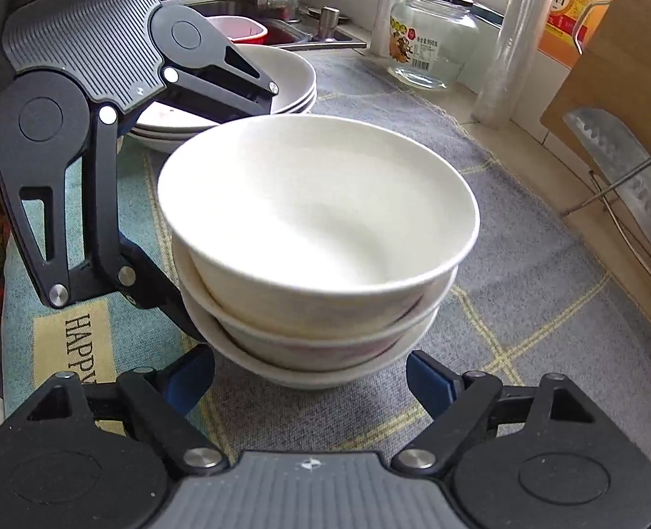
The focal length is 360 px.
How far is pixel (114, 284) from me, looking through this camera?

11.3 cm

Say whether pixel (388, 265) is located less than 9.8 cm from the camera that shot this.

No

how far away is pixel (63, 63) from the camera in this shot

9.3 cm

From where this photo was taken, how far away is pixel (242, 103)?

16.3 cm

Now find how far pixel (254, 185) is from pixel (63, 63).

9.8 cm

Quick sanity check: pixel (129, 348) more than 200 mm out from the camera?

No

